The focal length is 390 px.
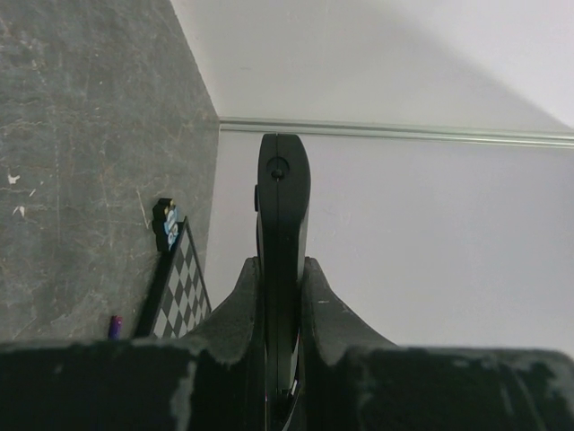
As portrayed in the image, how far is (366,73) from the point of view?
765 millimetres

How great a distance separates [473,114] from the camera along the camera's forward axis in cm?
89.0

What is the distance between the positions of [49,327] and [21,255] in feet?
0.249

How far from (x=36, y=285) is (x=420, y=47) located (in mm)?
678

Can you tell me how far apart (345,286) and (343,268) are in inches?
1.62

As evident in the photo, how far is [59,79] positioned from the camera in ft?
1.077

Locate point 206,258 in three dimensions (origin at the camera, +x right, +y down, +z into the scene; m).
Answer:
(-0.184, 0.098, 0.894)

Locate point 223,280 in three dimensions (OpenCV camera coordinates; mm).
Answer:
(-144, 149, 886)

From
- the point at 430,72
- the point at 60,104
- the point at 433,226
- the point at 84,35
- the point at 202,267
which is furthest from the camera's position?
the point at 433,226

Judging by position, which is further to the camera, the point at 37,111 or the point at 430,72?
the point at 430,72

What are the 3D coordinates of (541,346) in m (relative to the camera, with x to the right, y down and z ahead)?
(0.562, 0.289, 0.843)

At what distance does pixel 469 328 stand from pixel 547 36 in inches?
23.31

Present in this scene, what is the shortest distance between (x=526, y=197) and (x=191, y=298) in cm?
81.2

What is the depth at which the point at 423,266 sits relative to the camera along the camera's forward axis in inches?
35.11

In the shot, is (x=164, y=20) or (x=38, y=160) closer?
(x=38, y=160)

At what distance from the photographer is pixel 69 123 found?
34.4cm

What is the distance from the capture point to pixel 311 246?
907 mm

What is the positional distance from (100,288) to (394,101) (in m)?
0.703

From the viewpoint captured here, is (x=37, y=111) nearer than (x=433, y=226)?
Yes

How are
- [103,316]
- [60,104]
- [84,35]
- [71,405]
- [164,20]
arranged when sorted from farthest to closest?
1. [164,20]
2. [103,316]
3. [84,35]
4. [60,104]
5. [71,405]

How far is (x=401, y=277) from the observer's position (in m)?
0.885

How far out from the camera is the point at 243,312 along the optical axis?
0.098 metres

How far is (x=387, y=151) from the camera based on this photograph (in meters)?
0.965
